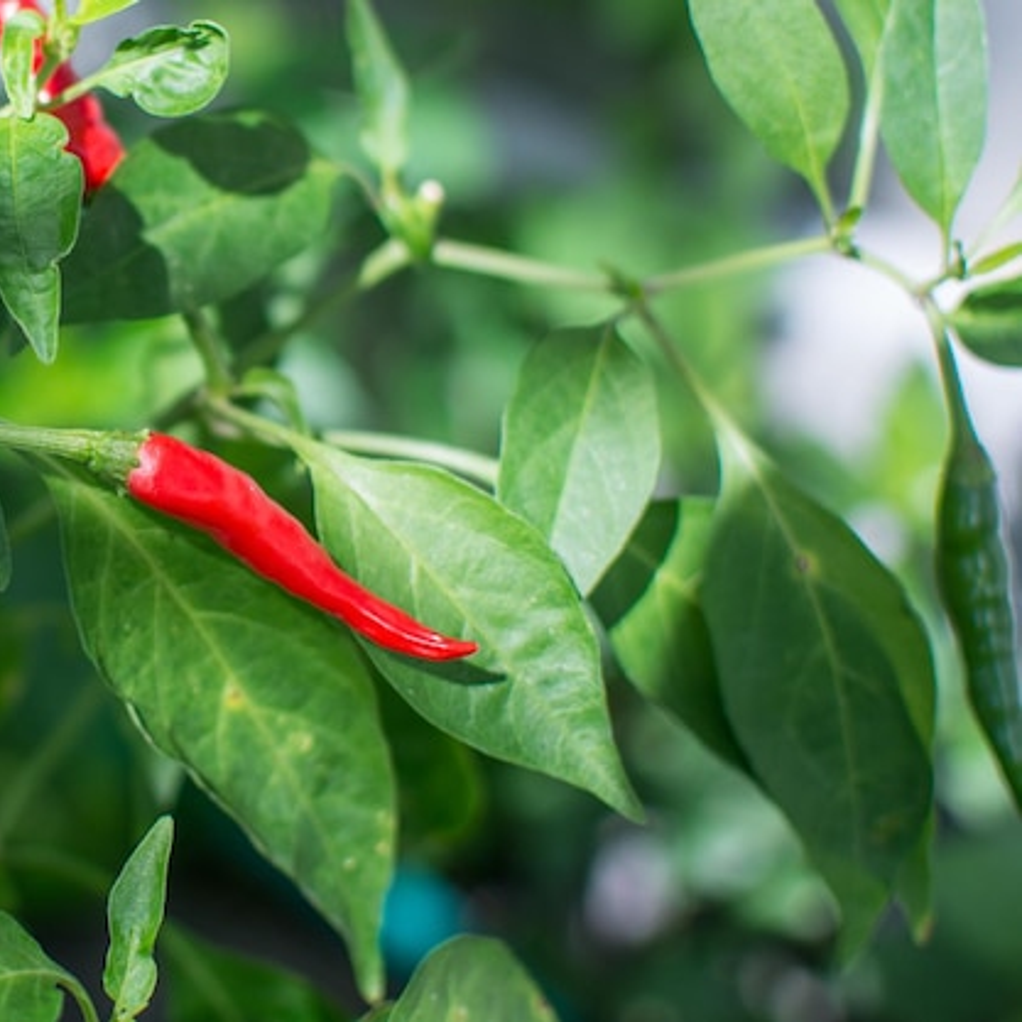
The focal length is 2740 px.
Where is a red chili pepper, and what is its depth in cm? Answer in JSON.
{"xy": [273, 542], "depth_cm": 32.8}
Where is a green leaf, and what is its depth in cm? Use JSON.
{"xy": [241, 699], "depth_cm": 32.7}
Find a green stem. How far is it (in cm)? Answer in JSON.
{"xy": [13, 437], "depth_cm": 31.7}
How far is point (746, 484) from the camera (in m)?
0.373
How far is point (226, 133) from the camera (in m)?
0.373
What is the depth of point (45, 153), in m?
0.312
